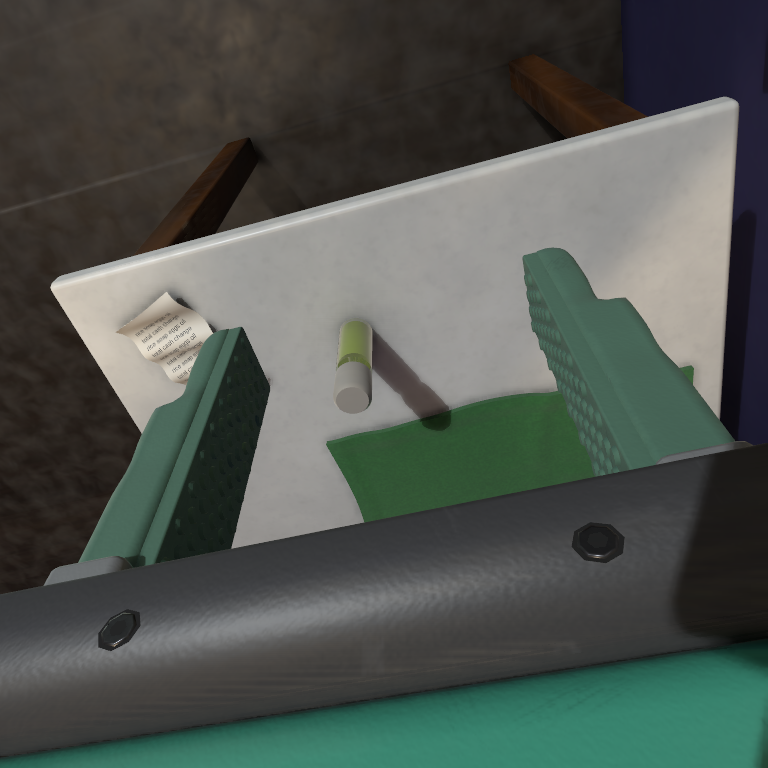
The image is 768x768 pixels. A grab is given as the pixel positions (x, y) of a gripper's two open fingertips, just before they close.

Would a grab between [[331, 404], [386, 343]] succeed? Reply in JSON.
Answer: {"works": true}

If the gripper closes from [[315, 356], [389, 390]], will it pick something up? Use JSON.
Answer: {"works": true}

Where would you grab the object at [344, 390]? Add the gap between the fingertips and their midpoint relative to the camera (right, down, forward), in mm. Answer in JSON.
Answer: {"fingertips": [[319, 370], [388, 374]], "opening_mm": 46, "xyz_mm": [-20, -8, 412]}

